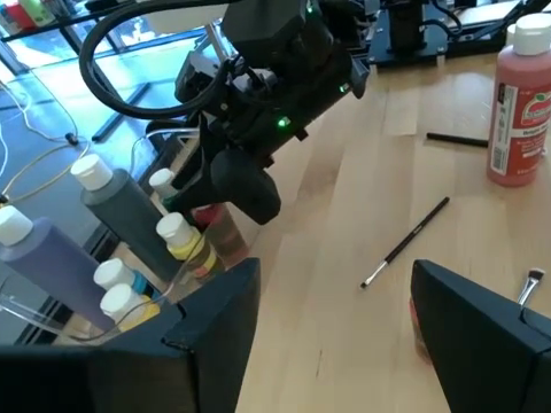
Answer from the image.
Where would the white cap at pixel (x=7, y=225) land, top or bottom, once the image is given a quarter-turn counterclockwise?
Answer: bottom
In top-left-origin pixel coordinates, would checking whether the y of the bottle at pixel (x=530, y=59) is below the y of the white cap at pixel (x=7, y=225) numerically return true?
Answer: yes
